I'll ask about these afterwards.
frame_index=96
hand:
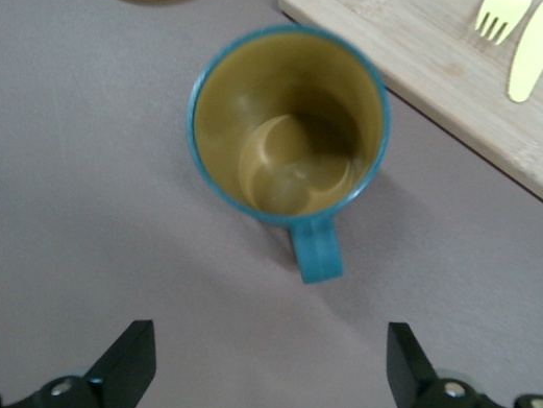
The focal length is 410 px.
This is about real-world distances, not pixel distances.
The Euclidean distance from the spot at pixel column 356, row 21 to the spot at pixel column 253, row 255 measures 16cm.
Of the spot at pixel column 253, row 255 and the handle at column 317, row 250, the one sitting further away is the spot at pixel column 253, row 255.
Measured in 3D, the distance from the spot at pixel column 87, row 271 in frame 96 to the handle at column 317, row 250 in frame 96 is 17cm.
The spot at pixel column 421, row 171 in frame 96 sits 25cm from the camera.
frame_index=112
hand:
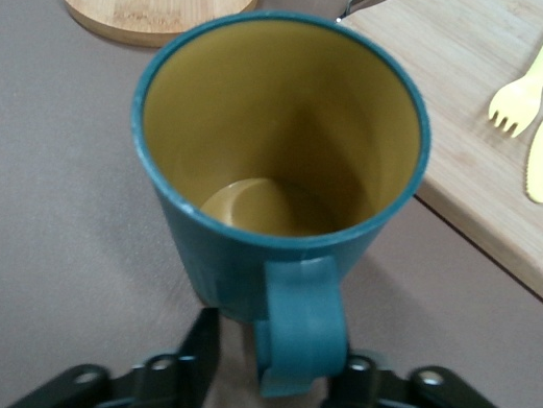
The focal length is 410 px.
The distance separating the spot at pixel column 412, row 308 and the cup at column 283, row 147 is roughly 10cm.
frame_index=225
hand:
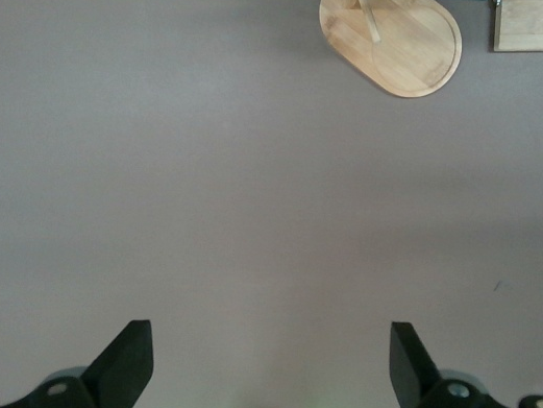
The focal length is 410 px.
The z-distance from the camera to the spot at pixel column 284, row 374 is 69cm.
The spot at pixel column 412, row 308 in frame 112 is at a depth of 18cm.
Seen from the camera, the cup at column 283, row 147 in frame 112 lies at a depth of 19cm.
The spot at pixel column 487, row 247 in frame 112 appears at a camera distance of 20cm.
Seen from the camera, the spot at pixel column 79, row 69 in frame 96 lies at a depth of 28cm.
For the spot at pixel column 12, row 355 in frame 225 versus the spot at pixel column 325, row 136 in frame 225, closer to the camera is the spot at pixel column 325, row 136 in frame 225.
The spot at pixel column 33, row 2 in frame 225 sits 61cm from the camera.
